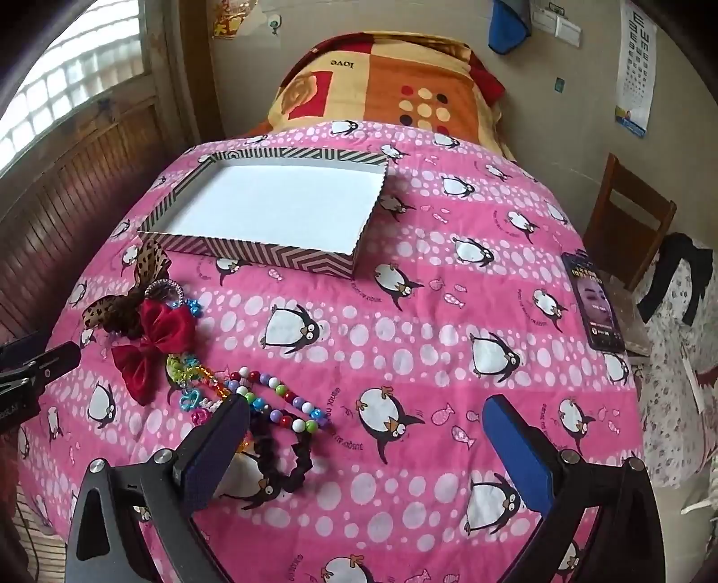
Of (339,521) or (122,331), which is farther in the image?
(122,331)

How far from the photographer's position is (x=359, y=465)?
0.606 ft

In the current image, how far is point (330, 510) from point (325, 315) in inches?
6.71

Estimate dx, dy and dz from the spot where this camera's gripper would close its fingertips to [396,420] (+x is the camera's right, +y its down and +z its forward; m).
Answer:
(0.026, 0.043, 0.076)

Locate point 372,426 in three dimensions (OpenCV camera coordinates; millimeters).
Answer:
(8, 83, 203)

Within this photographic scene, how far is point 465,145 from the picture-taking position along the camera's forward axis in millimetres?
429

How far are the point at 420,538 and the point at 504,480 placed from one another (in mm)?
81

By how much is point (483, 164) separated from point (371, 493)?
1.726 feet

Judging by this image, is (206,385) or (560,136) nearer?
(206,385)

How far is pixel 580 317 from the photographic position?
0.269 m

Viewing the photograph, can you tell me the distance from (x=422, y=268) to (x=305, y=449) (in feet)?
0.717

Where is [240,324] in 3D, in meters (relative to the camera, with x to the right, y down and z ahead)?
(-0.116, 0.006, 0.249)

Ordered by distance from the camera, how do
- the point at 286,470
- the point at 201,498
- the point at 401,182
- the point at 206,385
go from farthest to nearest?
the point at 401,182, the point at 206,385, the point at 286,470, the point at 201,498

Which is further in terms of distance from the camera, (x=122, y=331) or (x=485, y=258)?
(x=485, y=258)

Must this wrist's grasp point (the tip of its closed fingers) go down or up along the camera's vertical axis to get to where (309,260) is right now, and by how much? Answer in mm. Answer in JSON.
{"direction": "up", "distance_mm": 95}

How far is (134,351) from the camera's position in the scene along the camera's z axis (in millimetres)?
203

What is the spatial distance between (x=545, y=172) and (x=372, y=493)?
0.985m

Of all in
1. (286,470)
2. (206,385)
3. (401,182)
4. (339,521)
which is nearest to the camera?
(339,521)

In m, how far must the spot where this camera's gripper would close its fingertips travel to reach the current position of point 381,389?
0.095

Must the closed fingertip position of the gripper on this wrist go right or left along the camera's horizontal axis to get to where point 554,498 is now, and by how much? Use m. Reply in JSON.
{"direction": "right", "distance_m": 0.051}

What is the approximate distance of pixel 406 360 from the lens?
235 mm

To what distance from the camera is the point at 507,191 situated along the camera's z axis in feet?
1.245

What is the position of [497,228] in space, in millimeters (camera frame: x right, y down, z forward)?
(191, -125, 339)

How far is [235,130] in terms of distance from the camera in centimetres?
69.8

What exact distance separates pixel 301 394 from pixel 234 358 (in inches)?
2.85

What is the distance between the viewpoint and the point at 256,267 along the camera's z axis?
0.292 metres

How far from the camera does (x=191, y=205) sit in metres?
0.363
